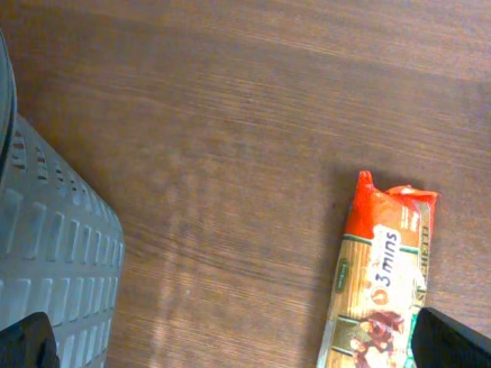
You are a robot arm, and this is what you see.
**Question:** Is the grey perforated plastic basket located at (1, 247) leftward or rightward of the gripper? Reply in plain English.
**Answer:** In the photo, the grey perforated plastic basket located at (1, 247) is found to the left of the gripper.

**Question:** What's the along-axis gap between the gripper tips and the grey perforated plastic basket located at (1, 247)? Reply in plain English.
**Answer:** Looking down the gripper's axis, the fingertips are behind the grey perforated plastic basket located at (1, 247) by 55 mm.

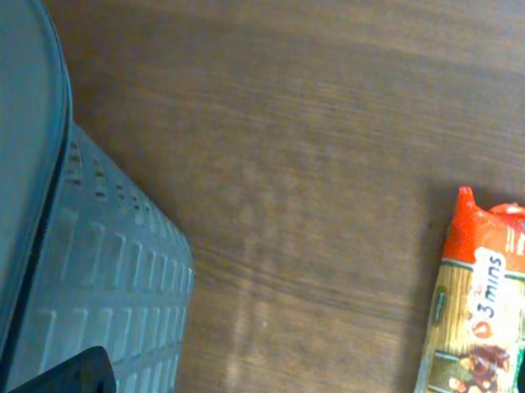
**Question:** Is the grey perforated plastic basket located at (54, 272) leftward or rightward of the gripper? Reply in plain English.
**Answer:** In the photo, the grey perforated plastic basket located at (54, 272) is found to the left of the gripper.

**Question:** What's the along-axis gap between the gripper tips and the grey perforated plastic basket located at (54, 272)? Reply in plain English.
**Answer:** Looking down the gripper's axis, the fingertips are behind the grey perforated plastic basket located at (54, 272) by 54 mm.

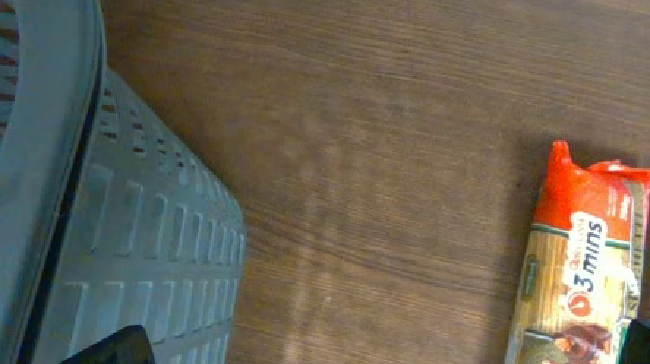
**Question:** Is the grey perforated basket located at (56, 151) leftward or rightward of the gripper? Reply in plain English.
**Answer:** In the photo, the grey perforated basket located at (56, 151) is found to the left of the gripper.

**Question:** What's the along-axis gap between the gripper tips and the grey perforated basket located at (56, 151)? Reply in plain English.
**Answer:** Looking down the gripper's axis, the fingertips are behind the grey perforated basket located at (56, 151) by 13 mm.

